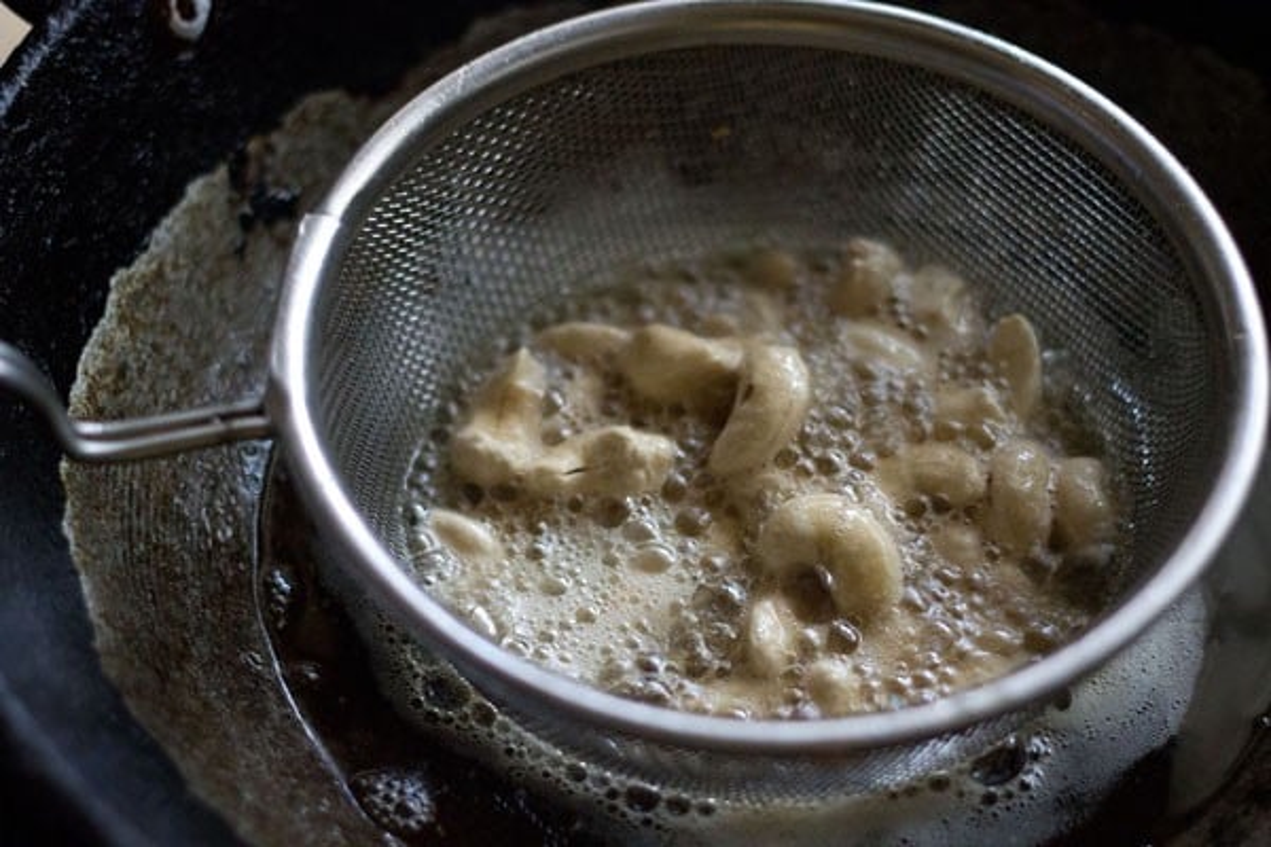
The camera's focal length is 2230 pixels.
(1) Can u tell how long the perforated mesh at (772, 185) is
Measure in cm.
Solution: 13.0 cm
